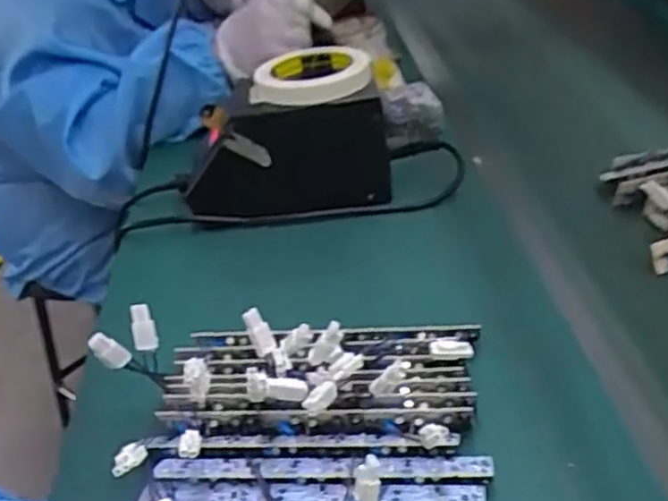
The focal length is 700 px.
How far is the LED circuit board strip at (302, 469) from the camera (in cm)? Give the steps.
Endpoints: (153, 467), (493, 467)
Physical size ≈ 19.2 cm
Size in the image = 493 - 153 = 340 px
Depth = focal length * physical size / size in the image = 700 * 19.2 / 340 = 39.5 cm
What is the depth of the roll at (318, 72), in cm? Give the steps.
Endpoints: (252, 80), (372, 73)
Physical size ≈ 10.8 cm
Size in the image = sqrt((372 - 252)^2 + (80 - 73)^2) = 120 px
Depth = focal length * physical size / size in the image = 700 * 10.8 / 120 = 63.0 cm
